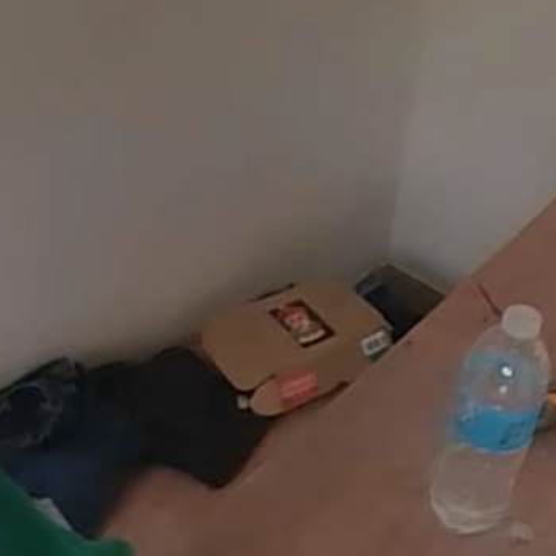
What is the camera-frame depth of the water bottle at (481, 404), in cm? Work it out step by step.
Edge pixels: (525, 303), (457, 532)
Real span across the line of sight: about 22.2 cm
Span in pixels = sqrt((525 - 457)^2 + (532 - 303)^2) = 239 px
Focal length: about 890 px
Distance from the camera = focal length * real span / span in pixels = 890 * 22.2 / 239 = 82.7 cm
